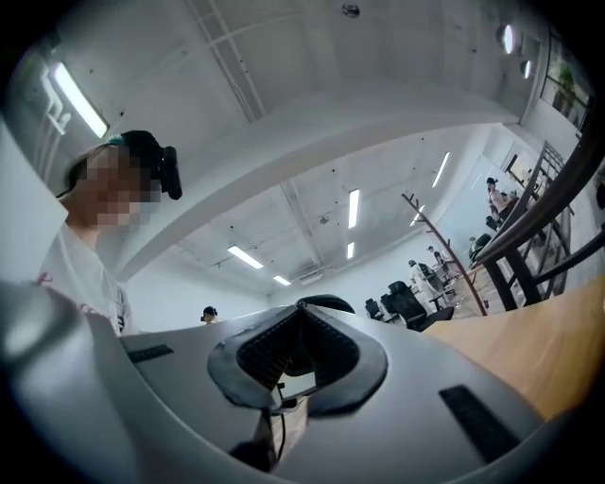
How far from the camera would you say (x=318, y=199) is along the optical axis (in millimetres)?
3682

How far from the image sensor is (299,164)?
1108 millimetres

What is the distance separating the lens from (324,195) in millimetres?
3641

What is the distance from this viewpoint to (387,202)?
14.513 ft

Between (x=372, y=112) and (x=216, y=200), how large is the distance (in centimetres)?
170.0

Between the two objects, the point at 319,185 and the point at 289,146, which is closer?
the point at 289,146

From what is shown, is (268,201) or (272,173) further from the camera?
(268,201)

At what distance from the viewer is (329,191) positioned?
11.784 feet

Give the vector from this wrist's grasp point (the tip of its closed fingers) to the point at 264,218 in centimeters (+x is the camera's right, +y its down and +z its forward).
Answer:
(-96.2, -54.2, 340.6)

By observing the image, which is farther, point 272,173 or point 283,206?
point 283,206

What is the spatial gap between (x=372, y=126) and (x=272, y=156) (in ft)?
3.075

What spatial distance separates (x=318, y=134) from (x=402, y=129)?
925mm

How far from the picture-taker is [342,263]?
19.657ft

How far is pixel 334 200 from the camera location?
3871mm

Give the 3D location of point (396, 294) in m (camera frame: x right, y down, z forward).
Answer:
(1.444, 0.867, 1.893)

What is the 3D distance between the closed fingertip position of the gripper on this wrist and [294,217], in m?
3.778

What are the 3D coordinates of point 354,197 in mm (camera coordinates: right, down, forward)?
(1112, -878, 2889)

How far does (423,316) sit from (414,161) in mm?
4395

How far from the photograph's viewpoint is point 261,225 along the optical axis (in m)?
3.631

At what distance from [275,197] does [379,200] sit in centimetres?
332.6

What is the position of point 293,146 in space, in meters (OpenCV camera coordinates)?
(-0.073, -0.728, 1.027)

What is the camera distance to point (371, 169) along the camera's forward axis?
11.085 ft

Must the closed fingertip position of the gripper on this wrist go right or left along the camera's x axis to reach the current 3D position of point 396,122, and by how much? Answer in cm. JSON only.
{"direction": "right", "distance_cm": 92.6}

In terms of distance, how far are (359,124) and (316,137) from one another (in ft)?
1.365
